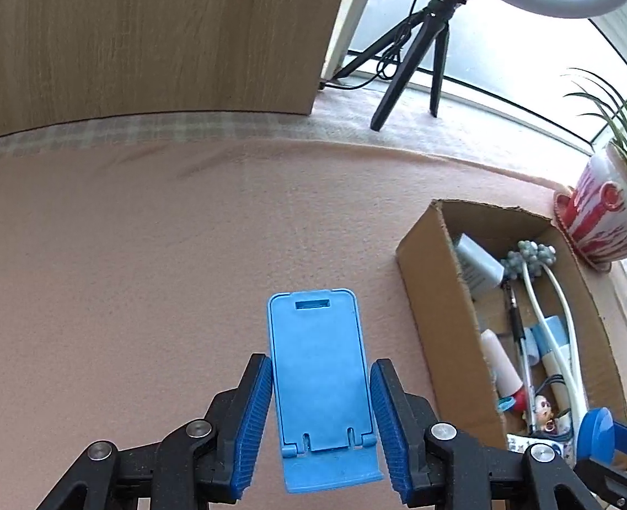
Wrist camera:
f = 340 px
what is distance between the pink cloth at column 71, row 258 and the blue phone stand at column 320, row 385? Straight line: 19.9 cm.
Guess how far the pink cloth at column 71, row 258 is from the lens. Somewhere near 19.6 cm.
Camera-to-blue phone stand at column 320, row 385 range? The camera is 11.2 cm from the blue phone stand at column 320, row 385.
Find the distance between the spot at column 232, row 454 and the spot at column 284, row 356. Just about 5.0 cm.
